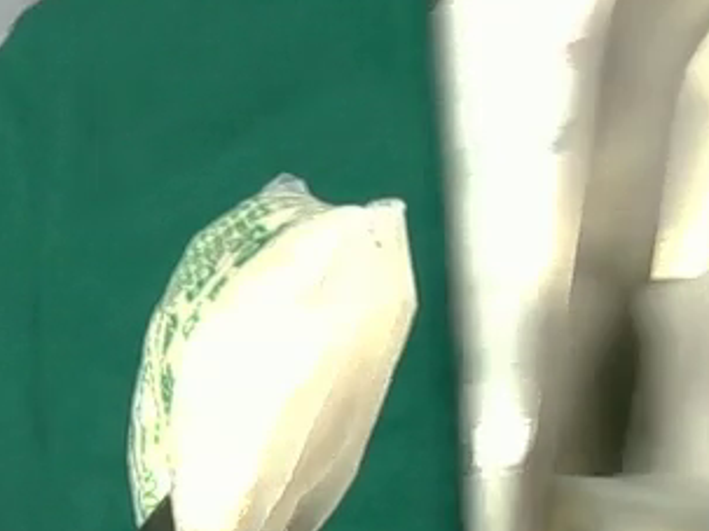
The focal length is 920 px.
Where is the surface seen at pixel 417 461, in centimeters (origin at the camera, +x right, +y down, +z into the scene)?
(1.9, 6.0, 28.0)

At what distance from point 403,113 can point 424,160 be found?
1.9 centimetres

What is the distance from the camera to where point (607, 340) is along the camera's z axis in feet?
0.736

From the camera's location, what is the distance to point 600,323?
22.1cm

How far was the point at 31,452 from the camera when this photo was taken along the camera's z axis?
475mm

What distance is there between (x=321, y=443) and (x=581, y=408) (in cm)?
11.4

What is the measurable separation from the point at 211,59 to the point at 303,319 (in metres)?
0.287

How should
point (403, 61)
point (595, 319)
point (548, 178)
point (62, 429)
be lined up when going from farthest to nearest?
point (62, 429) > point (403, 61) > point (548, 178) > point (595, 319)

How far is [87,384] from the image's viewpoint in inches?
17.21

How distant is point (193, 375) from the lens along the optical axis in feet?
0.405

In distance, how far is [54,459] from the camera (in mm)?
455

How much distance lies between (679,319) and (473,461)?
0.325 ft

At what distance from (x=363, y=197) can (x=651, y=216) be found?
10.4 cm

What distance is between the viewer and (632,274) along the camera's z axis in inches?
9.06

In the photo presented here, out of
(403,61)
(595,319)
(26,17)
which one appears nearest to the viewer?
(595,319)

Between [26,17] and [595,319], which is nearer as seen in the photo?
[595,319]

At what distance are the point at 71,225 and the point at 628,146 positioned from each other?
318 mm

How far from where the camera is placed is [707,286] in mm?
180

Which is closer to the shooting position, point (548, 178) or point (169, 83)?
point (548, 178)

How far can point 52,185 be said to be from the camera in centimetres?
48.7

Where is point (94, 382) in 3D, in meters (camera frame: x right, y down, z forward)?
(-0.125, 0.056, 0.431)

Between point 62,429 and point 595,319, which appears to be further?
point 62,429

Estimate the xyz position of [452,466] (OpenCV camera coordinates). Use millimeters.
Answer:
(28, 59, 270)
